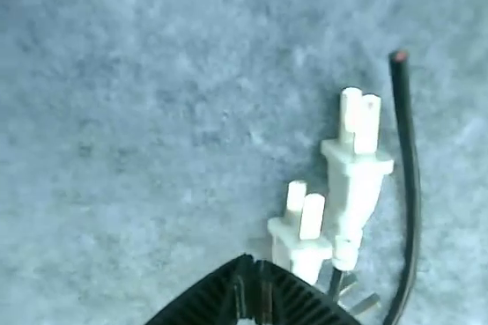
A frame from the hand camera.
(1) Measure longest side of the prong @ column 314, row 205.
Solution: About 1.6 centimeters.
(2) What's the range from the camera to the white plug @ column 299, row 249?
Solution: About 13.2 centimeters.
